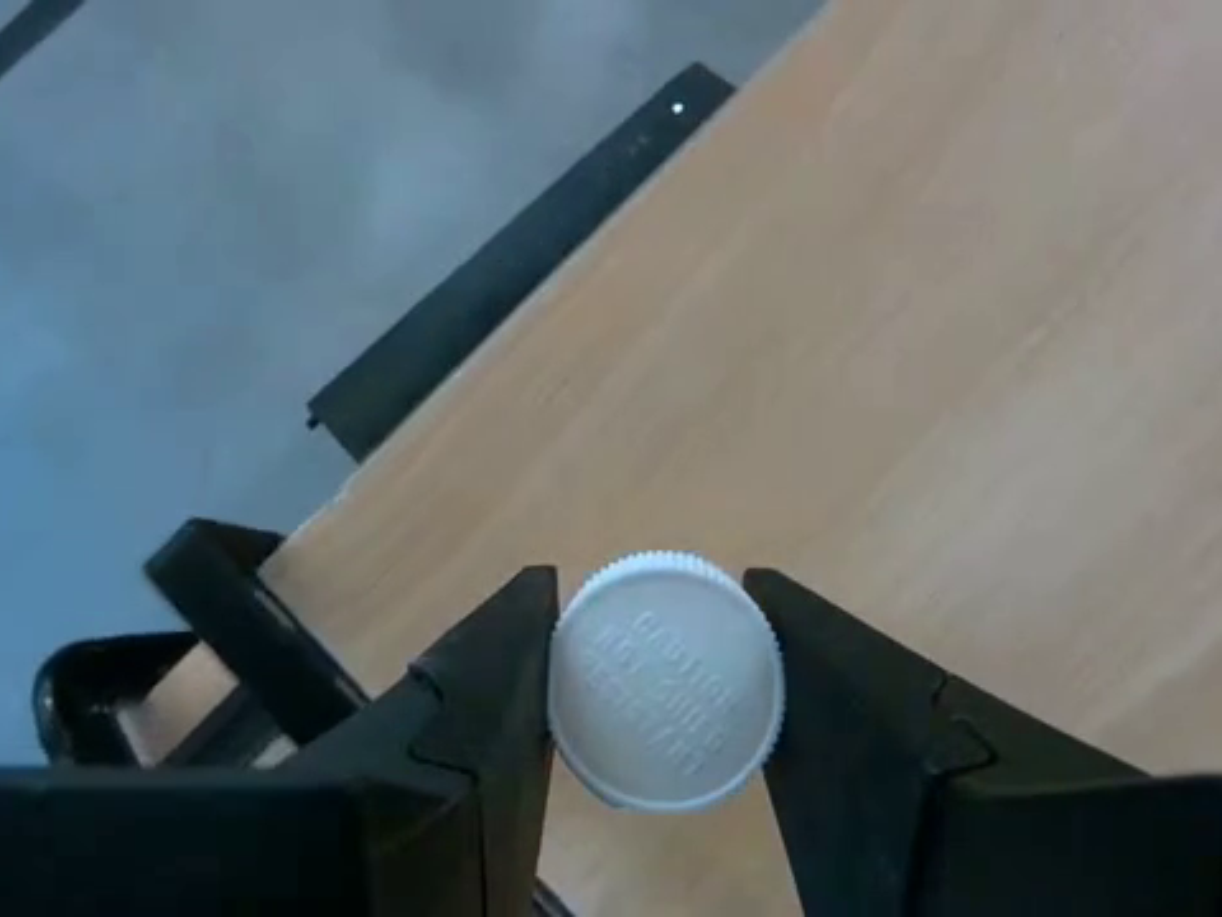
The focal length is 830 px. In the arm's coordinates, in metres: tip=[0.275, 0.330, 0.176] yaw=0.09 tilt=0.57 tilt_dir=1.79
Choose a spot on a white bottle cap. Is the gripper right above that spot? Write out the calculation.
White bottle cap: at (665, 658)
Where the gripper would land: (664, 609)
Error right in the picture ≈ -0.001 m
Error up in the picture ≈ -0.006 m
Picture right, in the arm's axes = (cos(yaw), sin(yaw)) = (cos(0.09), sin(0.09)) = (0.996, 0.090)
Picture up, in the arm's axes = (-sin(yaw), cos(yaw)) = (-0.090, 0.996)
Move = error right · picture right + error up · picture up = -0.001 · (0.996, 0.090) + (-0.006) · (-0.090, 0.996) = (0.000, -0.006) m
Target = tip + move = (0.275, 0.330) + (0.000, -0.006) = (0.275, 0.324) m
Length of the move = √(0.000² + (-0.006)²) = 0.006 m
Lined up (within 0.02 m)? 0.006 < 0.02, so yes
